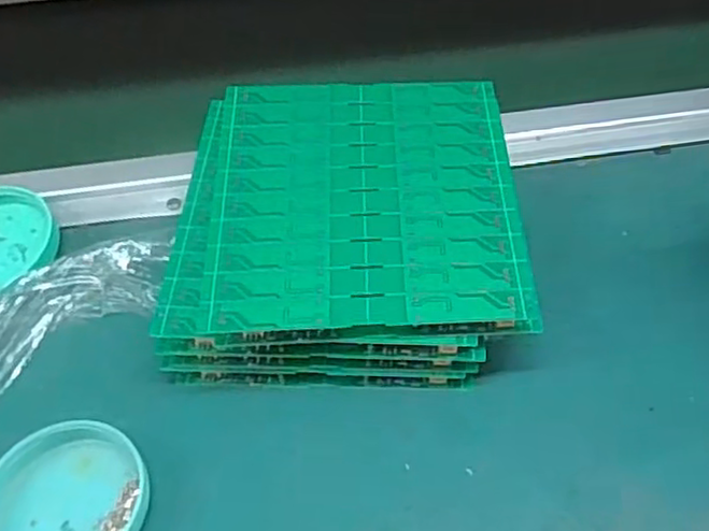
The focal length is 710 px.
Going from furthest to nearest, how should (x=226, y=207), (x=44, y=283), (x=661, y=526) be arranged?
1. (x=44, y=283)
2. (x=226, y=207)
3. (x=661, y=526)

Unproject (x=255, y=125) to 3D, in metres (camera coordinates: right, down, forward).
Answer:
(-0.048, -0.069, 0.345)

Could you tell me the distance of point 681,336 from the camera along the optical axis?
1.081 ft

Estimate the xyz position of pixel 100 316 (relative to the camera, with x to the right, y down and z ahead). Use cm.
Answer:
(-12.5, 2.5, 35.9)

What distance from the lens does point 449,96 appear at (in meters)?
0.354

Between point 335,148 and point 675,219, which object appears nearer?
point 335,148

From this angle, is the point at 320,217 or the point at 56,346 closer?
the point at 320,217

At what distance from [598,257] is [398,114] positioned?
12.8 centimetres

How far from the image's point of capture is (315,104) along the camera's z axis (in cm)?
35.3

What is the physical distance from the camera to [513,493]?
0.292 m

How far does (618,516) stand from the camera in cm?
28.3

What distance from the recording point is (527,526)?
28.4 cm

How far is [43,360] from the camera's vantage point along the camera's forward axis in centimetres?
34.8

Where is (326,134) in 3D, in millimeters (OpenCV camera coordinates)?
(-13, -64, 342)

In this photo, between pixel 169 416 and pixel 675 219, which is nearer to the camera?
pixel 169 416

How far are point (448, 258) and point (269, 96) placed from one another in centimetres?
13.2

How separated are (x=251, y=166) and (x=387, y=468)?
0.489 feet

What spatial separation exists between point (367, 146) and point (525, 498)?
17.1 cm

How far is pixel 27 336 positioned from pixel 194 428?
9.9 cm

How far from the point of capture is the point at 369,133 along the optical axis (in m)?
0.341

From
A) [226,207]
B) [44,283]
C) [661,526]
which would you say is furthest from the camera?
[44,283]

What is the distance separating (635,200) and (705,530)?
178mm

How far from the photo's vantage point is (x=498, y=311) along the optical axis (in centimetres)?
28.5
